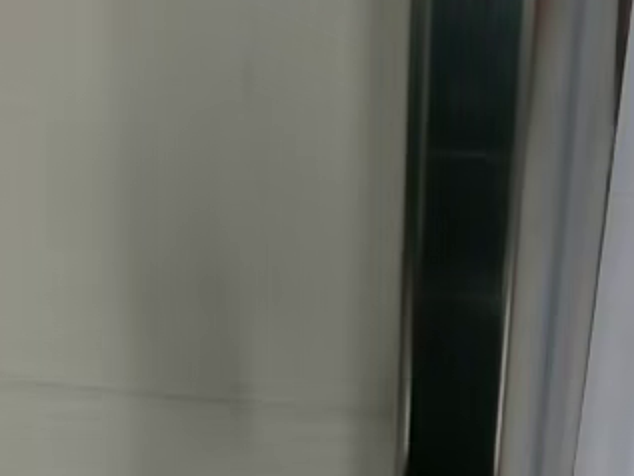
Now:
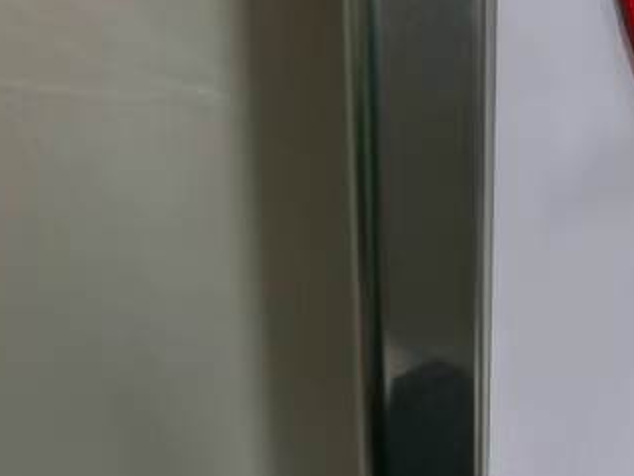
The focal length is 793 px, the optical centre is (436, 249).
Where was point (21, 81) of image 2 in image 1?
out of view
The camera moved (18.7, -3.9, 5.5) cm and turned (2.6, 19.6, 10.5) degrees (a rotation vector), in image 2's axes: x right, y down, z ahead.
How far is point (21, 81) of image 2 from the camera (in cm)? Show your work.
Match in image 1: out of view, so can't triangulate
Depth by eye ≈ 8.5 cm
